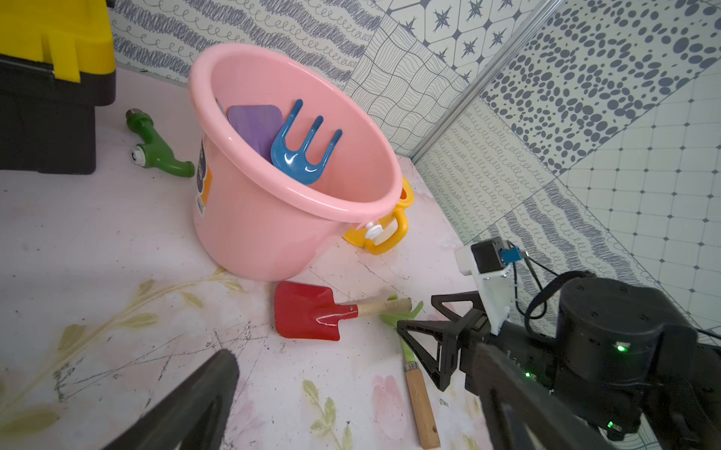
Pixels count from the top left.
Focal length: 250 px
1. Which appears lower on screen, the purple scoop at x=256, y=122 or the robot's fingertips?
The robot's fingertips are lower in the camera image.
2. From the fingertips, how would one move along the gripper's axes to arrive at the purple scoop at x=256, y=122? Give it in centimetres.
Travel 11.9 cm left, 4.8 cm up and 25.9 cm forward.
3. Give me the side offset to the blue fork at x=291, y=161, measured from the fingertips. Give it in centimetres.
For the blue fork at x=291, y=161: 8.2 cm left.
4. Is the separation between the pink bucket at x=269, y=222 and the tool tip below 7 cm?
no
